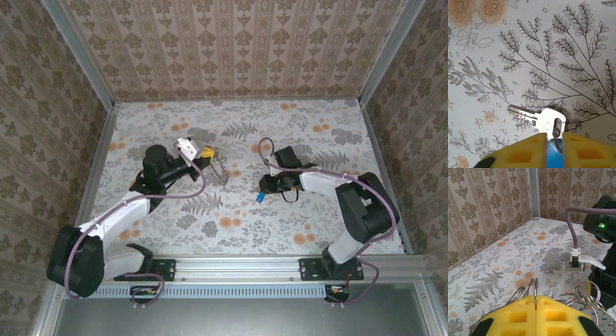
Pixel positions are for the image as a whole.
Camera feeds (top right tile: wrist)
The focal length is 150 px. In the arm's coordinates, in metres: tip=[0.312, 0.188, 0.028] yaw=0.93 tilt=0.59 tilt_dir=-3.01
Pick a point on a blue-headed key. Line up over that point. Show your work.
Blue-headed key: pixel (543, 118)
Going straight down, the gripper lands at: (564, 130)
Offset right in the image ≈ -0.016 m
Offset up in the image ≈ 0.007 m
Image right, in the arm's axes = (cos(yaw), sin(yaw)) = (cos(0.93), sin(0.93)) = (0.598, 0.802)
Image up, in the arm's axes = (-sin(yaw), cos(yaw)) = (-0.802, 0.598)
Move = offset right × image right + offset up × image up = -0.016 × (0.598, 0.802) + 0.007 × (-0.802, 0.598) = (-0.015, -0.009) m
Target = tip + move = (0.312, 0.188) + (-0.015, -0.009) = (0.297, 0.179) m
Distance to move = √((-0.015)² + (-0.009)²) = 0.017 m
Lined up already (within 0.02 m)? 0.017 < 0.02, so yes
